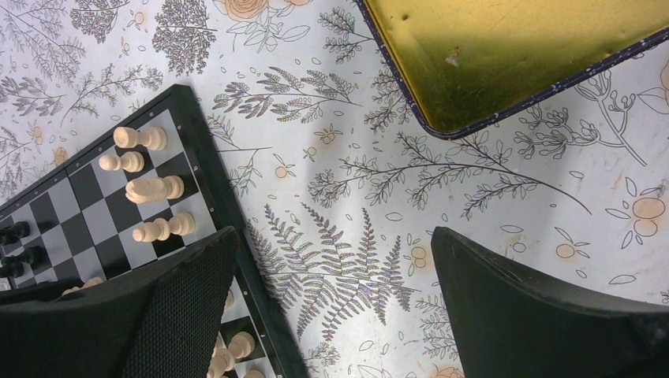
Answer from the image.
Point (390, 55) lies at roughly 6.0 inches from the camera.
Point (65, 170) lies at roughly 11.5 inches from the camera.
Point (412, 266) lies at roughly 8.4 inches from the camera.
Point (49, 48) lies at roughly 11.9 inches from the camera.
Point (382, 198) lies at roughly 8.5 inches from the camera.
